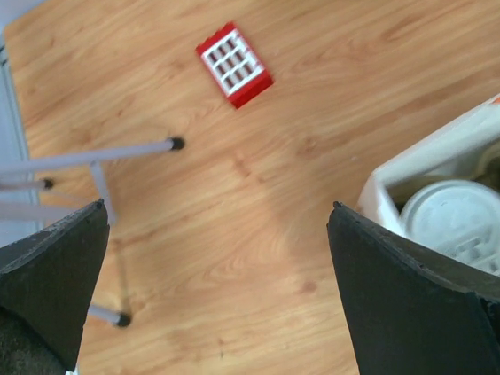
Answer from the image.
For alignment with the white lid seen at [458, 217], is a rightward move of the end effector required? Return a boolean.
true
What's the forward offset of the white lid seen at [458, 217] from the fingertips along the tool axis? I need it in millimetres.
84 millimetres along the approach axis.
